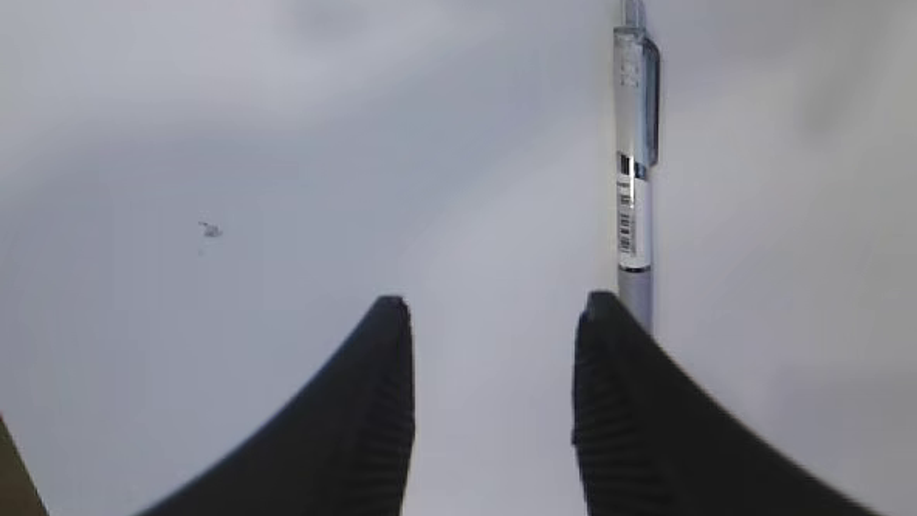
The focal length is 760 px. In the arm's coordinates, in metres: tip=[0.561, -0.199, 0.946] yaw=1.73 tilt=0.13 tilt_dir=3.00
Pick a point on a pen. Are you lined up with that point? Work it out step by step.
Pen: pixel (635, 177)
Going straight down, the gripper lands at: (466, 102)
Offset right in the image ≈ 0.058 m
Offset up in the image ≈ -0.024 m
Image right, in the arm's axes = (cos(yaw), sin(yaw)) = (cos(1.73), sin(1.73)) = (-0.159, 0.987)
Image up, in the arm's axes = (-sin(yaw), cos(yaw)) = (-0.987, -0.159)
Move = offset right * image right + offset up * image up = 0.058 * (-0.159, 0.987) + (-0.024) * (-0.987, -0.159) = (0.014, 0.061) m
New position = tip + move = (0.561, -0.199) + (0.014, 0.061) = (0.575, -0.138) m
Length of the move = sqrt(0.014^2 + 0.061^2) = 0.063 m
Lined up (within 0.02 m)? 0.063 >= 0.02, so no
